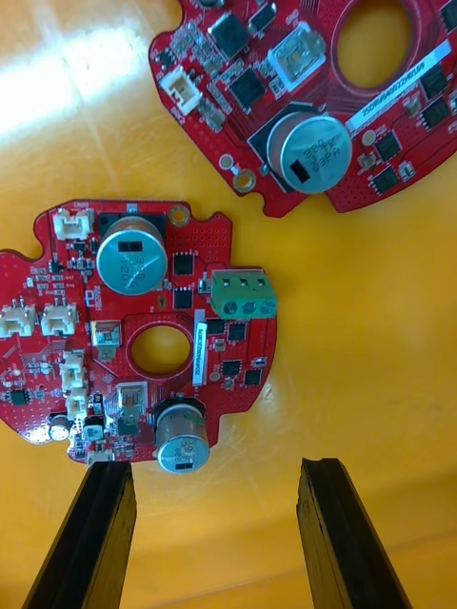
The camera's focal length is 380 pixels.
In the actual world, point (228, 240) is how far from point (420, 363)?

83 mm.

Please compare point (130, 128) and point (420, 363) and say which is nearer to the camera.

Point (130, 128).

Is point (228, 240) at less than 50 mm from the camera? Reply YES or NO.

NO.

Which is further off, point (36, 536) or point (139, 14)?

Point (36, 536).

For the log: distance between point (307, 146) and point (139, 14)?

50 mm.

